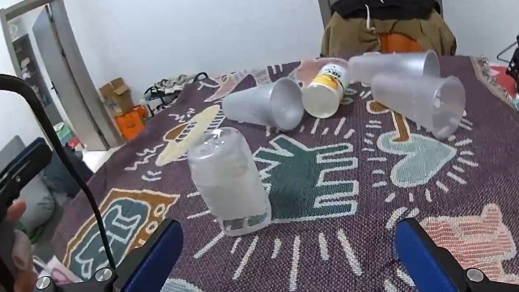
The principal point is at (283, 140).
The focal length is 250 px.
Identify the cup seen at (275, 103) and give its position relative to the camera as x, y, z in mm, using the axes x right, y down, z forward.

(-19, -67, 386)

